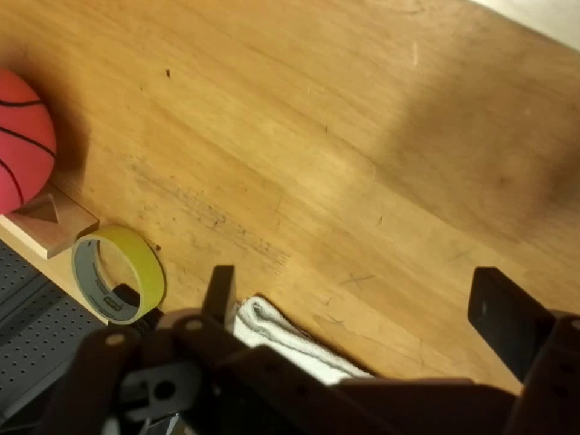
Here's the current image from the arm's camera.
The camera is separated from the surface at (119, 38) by 28.0 centimetres.
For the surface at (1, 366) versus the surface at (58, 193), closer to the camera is the surface at (58, 193).
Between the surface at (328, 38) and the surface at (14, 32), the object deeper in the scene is the surface at (14, 32).
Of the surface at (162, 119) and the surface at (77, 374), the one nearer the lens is the surface at (77, 374).
